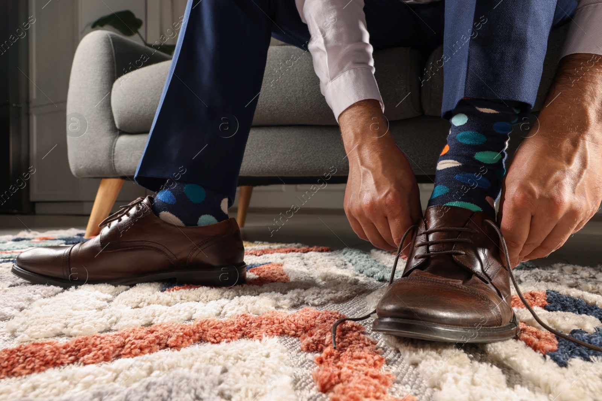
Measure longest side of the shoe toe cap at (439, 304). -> Somewhere around 9.5 centimeters.
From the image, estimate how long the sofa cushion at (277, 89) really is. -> My estimate is 59.5 centimeters.
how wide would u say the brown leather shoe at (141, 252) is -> I'd say 10.3 centimeters.
